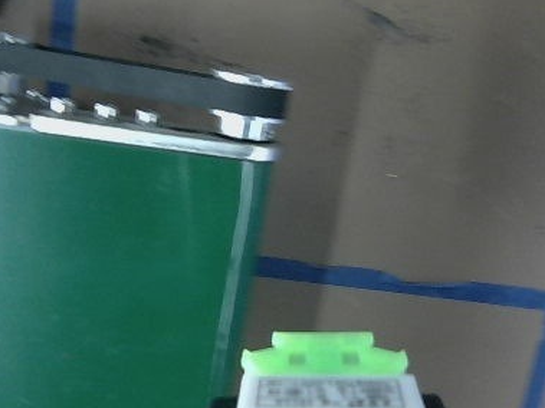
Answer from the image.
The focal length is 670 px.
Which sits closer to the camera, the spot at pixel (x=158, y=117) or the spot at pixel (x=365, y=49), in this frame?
spot at pixel (x=158, y=117)
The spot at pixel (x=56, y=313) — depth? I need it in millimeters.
234
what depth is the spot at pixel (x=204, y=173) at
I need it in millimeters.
223
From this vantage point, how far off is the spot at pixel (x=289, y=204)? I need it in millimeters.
298
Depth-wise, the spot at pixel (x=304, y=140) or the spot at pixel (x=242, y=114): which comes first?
spot at pixel (x=242, y=114)
